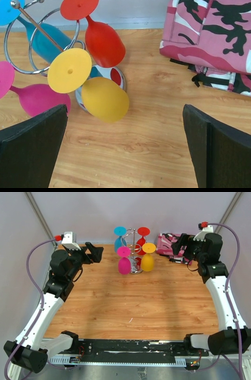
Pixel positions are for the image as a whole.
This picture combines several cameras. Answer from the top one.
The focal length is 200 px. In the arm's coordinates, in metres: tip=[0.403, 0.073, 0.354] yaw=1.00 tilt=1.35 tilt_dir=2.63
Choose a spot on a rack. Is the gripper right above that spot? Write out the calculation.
Rack: pixel (36, 25)
Spot straight below the gripper: (168, 160)
Error right in the image: about -0.180 m
Error up in the image: about 0.189 m
Image right, in the arm's axes = (cos(yaw), sin(yaw)) = (cos(1.00), sin(1.00)) = (0.540, 0.841)
Image up, in the arm's axes = (-sin(yaw), cos(yaw)) = (-0.841, 0.540)
Move = error right * image right + error up * image up = -0.180 * (0.540, 0.841) + 0.189 * (-0.841, 0.540) = (-0.256, -0.049) m
New position = tip + move = (0.403, 0.073) + (-0.256, -0.049) = (0.147, 0.024) m
Distance to move = sqrt((-0.256)^2 + (-0.049)^2) = 0.261 m
Lined up (within 0.02 m)? 0.261 >= 0.02, so no
